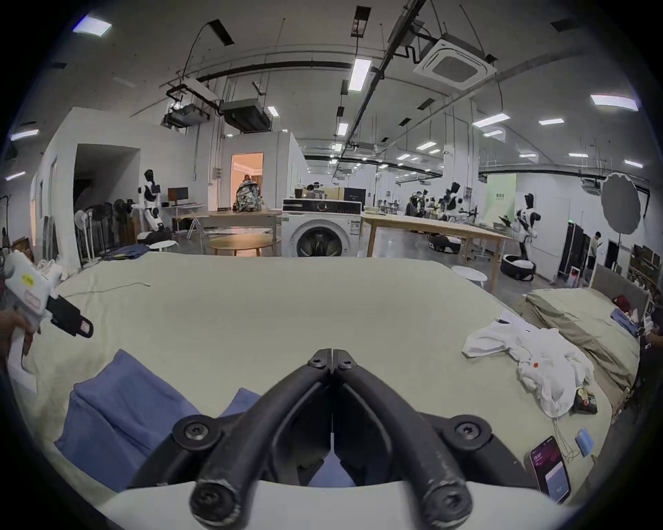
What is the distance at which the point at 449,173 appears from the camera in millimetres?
5315

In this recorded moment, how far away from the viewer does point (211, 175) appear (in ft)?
16.14

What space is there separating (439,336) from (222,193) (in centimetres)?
701.1

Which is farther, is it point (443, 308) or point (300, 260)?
point (300, 260)

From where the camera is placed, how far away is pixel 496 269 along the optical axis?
1.73m

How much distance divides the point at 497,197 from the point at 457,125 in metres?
3.16

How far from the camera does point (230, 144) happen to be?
515.8 cm

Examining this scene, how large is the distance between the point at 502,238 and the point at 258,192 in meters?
2.45

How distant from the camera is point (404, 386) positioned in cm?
28.2

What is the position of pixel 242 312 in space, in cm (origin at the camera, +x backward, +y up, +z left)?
(-46.8, -12.2, 23.1)

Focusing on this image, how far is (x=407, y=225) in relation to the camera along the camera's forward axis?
1453 millimetres

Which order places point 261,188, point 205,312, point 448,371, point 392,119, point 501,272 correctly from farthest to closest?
point 392,119 → point 261,188 → point 501,272 → point 205,312 → point 448,371

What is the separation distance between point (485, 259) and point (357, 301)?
453.9cm

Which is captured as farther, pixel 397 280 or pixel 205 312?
pixel 397 280

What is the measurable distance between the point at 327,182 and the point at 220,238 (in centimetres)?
678.9

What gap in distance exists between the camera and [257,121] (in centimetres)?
435.4

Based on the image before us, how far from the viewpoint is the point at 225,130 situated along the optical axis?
498.1cm

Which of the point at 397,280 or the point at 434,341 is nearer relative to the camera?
the point at 434,341

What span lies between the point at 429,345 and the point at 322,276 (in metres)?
0.45

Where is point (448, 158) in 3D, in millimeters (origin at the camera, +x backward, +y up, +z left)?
(-5223, 3592, -3950)

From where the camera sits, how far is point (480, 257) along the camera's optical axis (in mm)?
3642

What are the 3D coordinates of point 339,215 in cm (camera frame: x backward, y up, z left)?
(-139.6, 36.0, -6.1)

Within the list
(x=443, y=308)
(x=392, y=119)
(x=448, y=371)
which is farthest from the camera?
(x=392, y=119)
